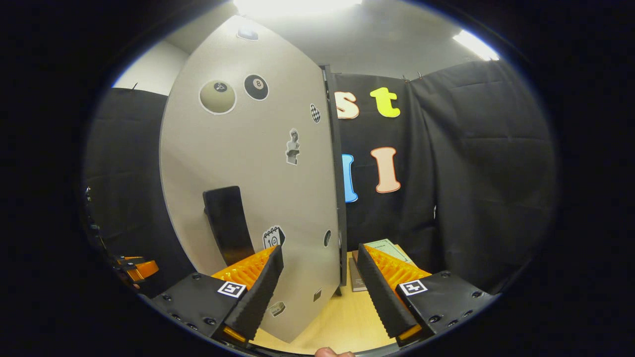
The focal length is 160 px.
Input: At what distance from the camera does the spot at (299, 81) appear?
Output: I'd estimate 0.255 meters.
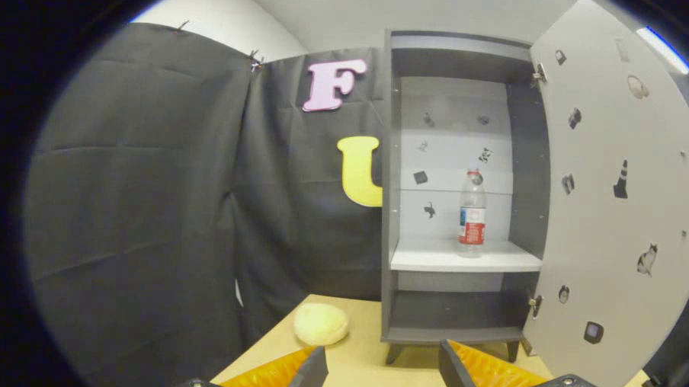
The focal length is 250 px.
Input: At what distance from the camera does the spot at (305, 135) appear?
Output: I'd estimate 1.085 meters.
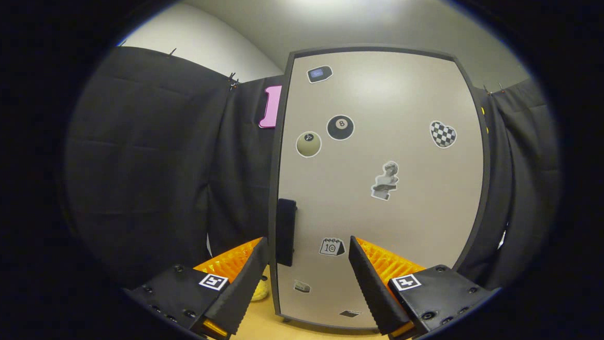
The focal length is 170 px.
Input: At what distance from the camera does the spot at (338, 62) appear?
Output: I'd estimate 0.259 meters.
